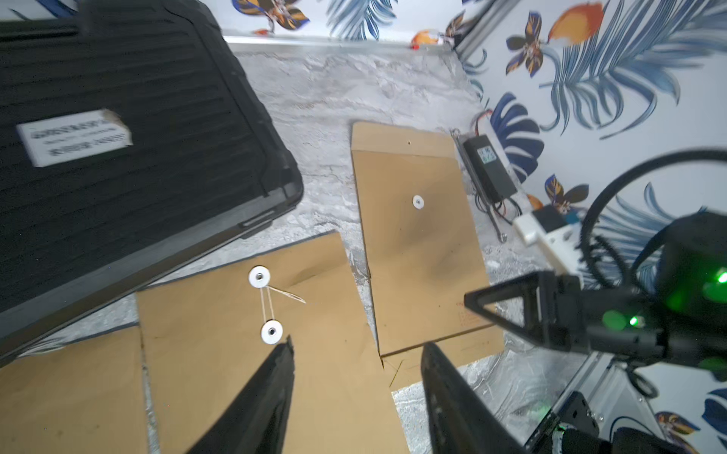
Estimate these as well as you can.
The black tool case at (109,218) — how far ahead of the fingertips along the approach axis? Report lengths in cm. 12.6 cm
can u tell if the black tool case is left or right of gripper left
